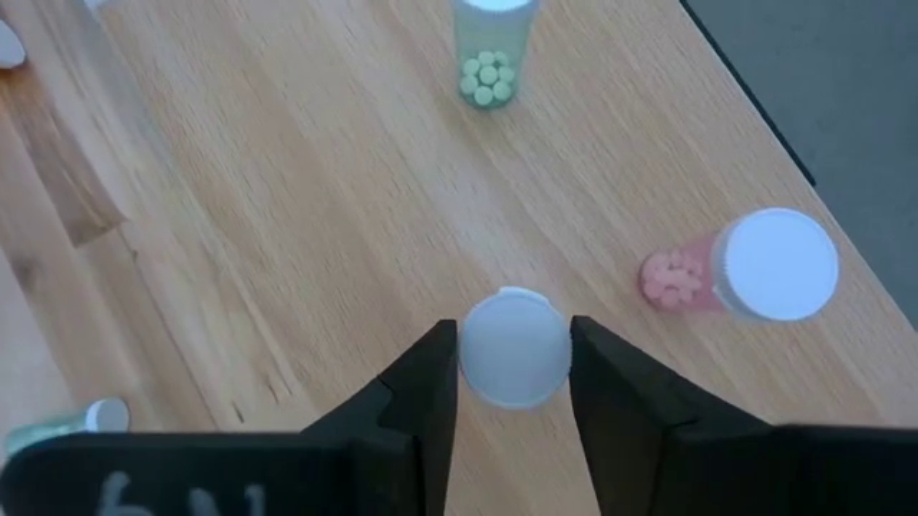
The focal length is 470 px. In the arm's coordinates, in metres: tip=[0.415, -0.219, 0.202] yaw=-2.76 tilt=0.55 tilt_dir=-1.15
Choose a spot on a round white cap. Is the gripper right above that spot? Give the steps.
Round white cap: at (106, 413)
Going straight down, the gripper lands at: (510, 339)
Error right in the image ≈ -0.242 m
Error up in the image ≈ -0.044 m
Image right, in the arm's axes = (cos(yaw), sin(yaw)) = (cos(-2.76), sin(-2.76)) = (-0.928, -0.372)
Image up, in the arm's axes = (-sin(yaw), cos(yaw)) = (0.372, -0.928)
Move = error right × image right + error up × image up = -0.242 × (-0.928, -0.372) + (-0.044) × (0.372, -0.928) = (0.208, 0.131) m
Target = tip + move = (0.415, -0.219) + (0.208, 0.131) = (0.623, -0.088) m
Length of the move = √(0.208² + 0.131²) = 0.246 m
Lined up (within 0.02 m)? 0.246 ≥ 0.02, so no
